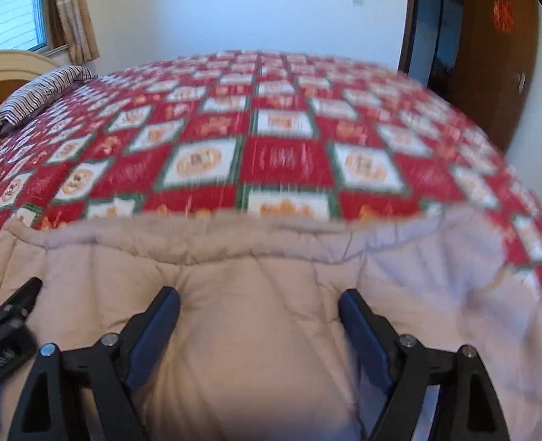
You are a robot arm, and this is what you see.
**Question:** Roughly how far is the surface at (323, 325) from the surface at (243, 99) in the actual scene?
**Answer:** about 16.4 inches

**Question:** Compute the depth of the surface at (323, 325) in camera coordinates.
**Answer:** about 3.8 inches

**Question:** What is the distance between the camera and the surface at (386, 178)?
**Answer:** about 10.0 inches

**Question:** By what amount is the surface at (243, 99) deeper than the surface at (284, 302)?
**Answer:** about 11.9 inches

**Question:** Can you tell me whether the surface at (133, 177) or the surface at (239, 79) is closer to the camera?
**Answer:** the surface at (133, 177)

